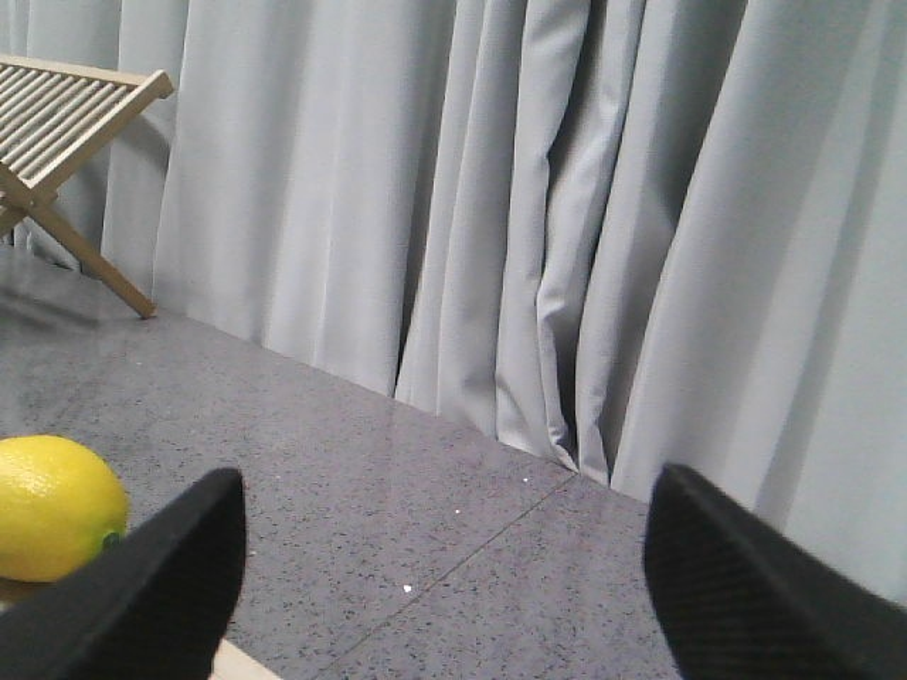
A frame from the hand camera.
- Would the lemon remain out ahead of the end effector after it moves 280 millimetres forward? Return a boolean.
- false
